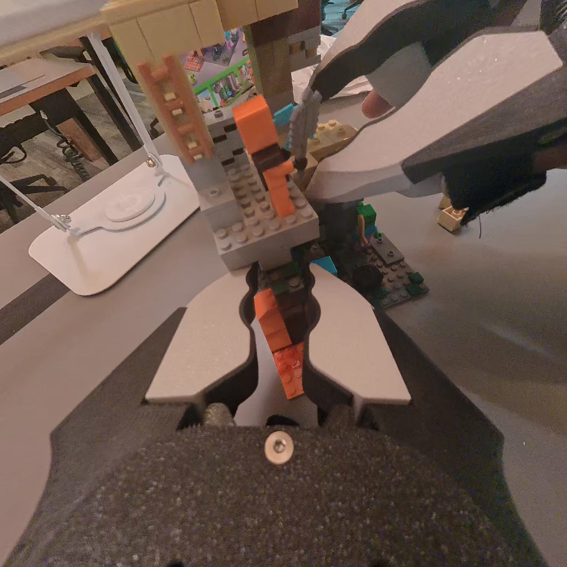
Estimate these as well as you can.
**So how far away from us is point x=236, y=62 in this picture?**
~39.4cm

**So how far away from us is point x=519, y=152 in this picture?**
~7.2cm

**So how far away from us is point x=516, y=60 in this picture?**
~6.7cm

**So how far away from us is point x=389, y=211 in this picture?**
~23.7cm

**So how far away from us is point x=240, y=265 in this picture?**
~11.5cm

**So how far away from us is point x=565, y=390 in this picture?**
~13.7cm

